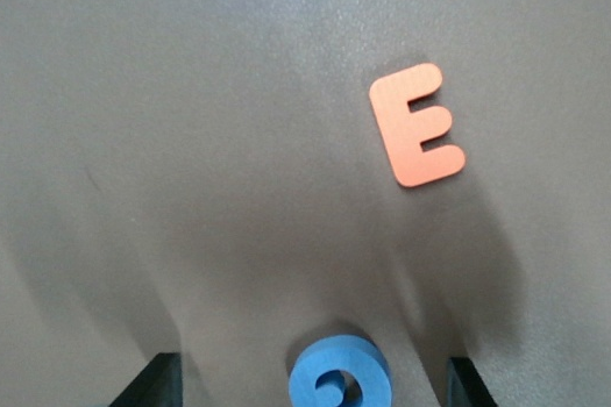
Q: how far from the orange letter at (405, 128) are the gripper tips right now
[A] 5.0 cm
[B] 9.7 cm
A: [B]
